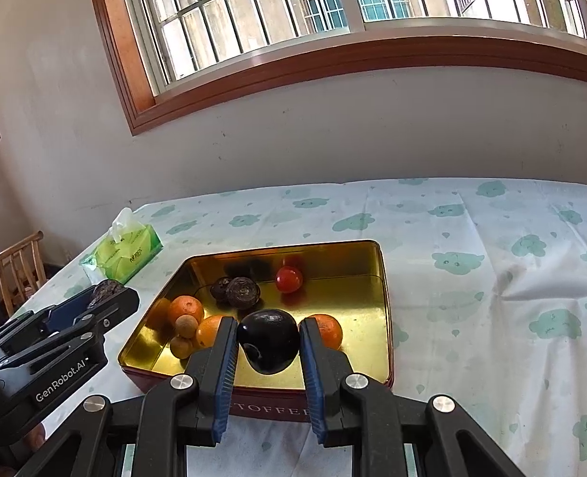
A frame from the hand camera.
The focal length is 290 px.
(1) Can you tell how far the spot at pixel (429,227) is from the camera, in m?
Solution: Approximately 0.390 meters.
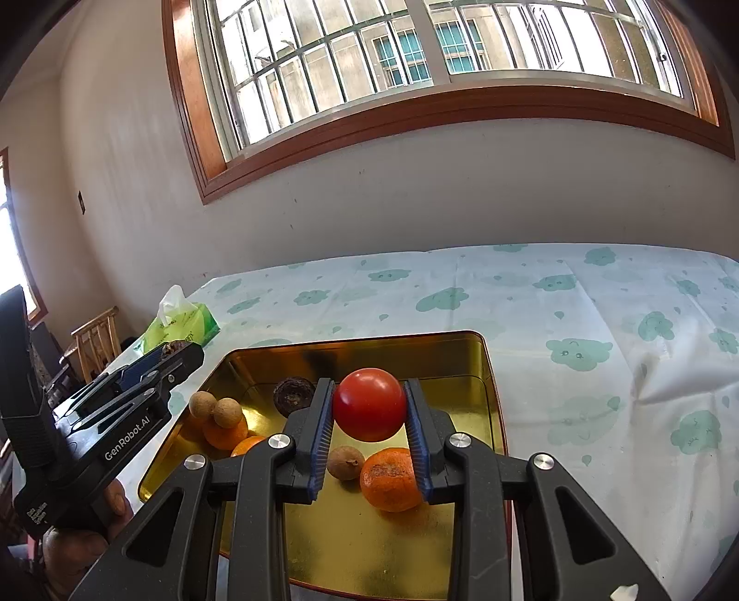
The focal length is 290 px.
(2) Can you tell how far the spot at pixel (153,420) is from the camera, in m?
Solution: Approximately 0.106 meters.
